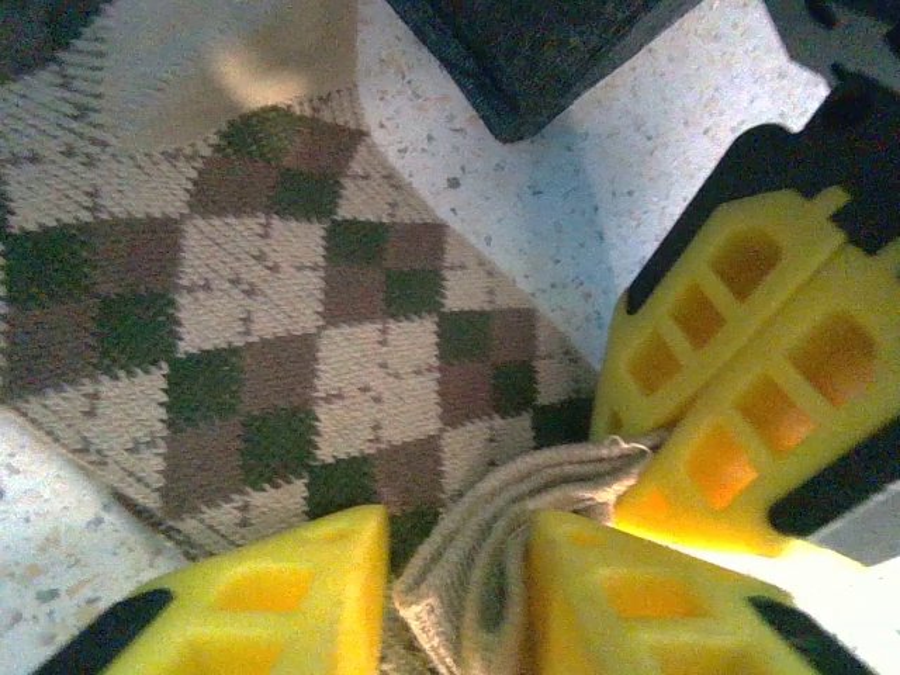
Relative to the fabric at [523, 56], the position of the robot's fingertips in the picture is lower.
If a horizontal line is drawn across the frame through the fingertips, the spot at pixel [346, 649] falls below it.
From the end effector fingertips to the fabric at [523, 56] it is 106mm.
